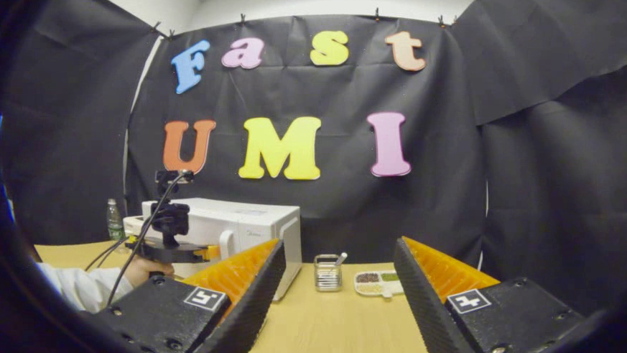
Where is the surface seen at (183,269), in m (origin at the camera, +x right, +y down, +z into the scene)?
(-0.335, 0.279, 0.478)

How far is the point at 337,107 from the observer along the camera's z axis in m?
0.981

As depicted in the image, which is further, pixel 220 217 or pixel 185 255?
pixel 220 217

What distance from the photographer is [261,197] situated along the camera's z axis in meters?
0.971

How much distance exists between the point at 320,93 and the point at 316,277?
0.852 metres

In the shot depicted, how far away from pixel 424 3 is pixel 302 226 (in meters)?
2.066

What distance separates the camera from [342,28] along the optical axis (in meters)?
0.987

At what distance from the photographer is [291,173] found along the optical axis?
0.974 metres

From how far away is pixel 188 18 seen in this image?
5.150ft

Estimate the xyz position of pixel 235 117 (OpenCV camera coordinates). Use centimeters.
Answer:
(-37.3, -30.6, 101.4)

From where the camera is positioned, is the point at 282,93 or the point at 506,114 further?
the point at 282,93

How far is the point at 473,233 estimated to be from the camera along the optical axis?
0.831m

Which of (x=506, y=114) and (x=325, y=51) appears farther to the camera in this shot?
(x=325, y=51)

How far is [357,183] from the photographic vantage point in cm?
93.4

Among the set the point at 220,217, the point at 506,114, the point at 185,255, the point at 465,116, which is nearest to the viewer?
the point at 185,255

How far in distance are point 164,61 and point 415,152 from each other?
4.836 ft

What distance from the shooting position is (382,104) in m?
0.951

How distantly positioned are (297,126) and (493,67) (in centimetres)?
95.9

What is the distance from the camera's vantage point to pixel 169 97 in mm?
972

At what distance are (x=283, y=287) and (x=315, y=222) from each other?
42.5 cm

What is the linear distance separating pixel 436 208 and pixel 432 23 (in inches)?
46.92

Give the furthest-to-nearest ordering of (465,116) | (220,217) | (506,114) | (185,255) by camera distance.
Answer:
(465,116) > (506,114) > (220,217) > (185,255)

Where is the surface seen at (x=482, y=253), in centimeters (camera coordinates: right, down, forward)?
(75.3, 43.3, 79.7)
